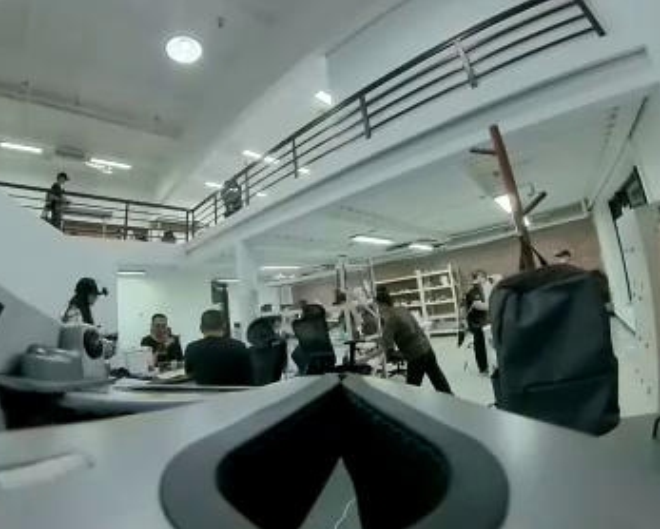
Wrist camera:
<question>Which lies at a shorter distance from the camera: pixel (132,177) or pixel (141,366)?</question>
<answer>Pixel (141,366)</answer>
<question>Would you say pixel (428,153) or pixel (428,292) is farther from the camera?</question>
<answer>Pixel (428,292)</answer>
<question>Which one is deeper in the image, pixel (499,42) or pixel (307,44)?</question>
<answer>Pixel (307,44)</answer>
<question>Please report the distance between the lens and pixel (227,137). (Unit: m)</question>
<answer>5.66 m</answer>
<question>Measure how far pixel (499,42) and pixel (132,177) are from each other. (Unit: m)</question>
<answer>9.98 m</answer>
